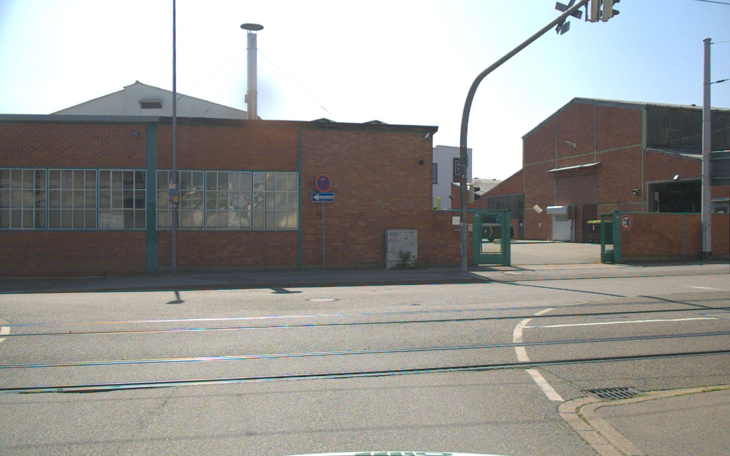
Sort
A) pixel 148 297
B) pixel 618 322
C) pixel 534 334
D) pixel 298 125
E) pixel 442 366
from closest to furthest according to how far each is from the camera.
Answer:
1. pixel 442 366
2. pixel 534 334
3. pixel 618 322
4. pixel 148 297
5. pixel 298 125

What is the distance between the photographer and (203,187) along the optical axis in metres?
21.4

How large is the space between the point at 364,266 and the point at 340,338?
14097 mm

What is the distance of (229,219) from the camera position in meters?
21.5

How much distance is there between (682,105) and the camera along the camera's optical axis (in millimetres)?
40539

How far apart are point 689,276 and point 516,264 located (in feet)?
20.0

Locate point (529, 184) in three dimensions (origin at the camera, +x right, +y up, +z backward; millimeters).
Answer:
(11505, 2774, -44502)

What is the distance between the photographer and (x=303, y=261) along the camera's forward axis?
871 inches

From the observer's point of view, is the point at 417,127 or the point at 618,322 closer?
the point at 618,322

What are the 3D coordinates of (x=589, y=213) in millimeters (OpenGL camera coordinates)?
(13579, 626, -38183)

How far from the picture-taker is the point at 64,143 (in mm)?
20852

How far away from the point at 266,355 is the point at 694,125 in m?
34.0

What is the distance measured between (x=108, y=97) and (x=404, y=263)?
2430cm

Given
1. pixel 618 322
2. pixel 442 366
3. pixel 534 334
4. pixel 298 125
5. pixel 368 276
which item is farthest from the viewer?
pixel 298 125

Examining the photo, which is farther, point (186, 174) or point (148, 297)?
point (186, 174)

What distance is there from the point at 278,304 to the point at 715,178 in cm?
2187

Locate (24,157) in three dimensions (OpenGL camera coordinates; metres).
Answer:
(-11.71, 2.15, -20.74)

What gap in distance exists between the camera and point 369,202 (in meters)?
22.6

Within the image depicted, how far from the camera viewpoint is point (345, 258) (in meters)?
22.4

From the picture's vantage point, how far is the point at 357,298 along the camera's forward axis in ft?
46.2

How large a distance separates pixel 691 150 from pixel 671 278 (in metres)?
16.5

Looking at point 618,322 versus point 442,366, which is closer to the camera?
point 442,366

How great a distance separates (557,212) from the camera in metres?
40.5
